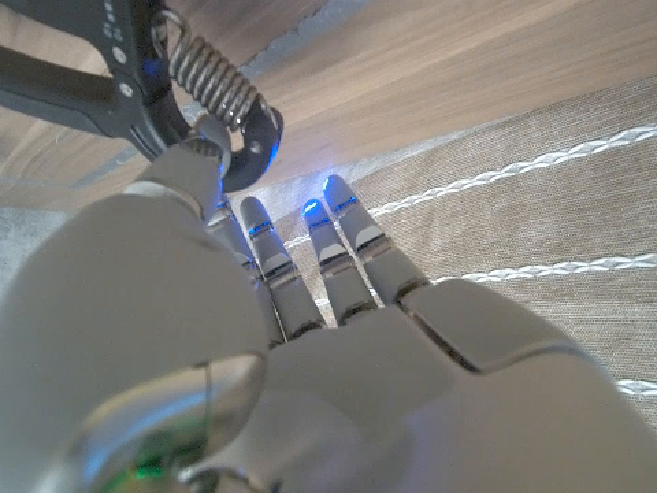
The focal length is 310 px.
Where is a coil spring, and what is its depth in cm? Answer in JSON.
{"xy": [218, 84], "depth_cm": 9.7}
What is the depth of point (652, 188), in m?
0.28
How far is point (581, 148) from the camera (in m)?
0.31
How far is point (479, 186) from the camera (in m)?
0.36
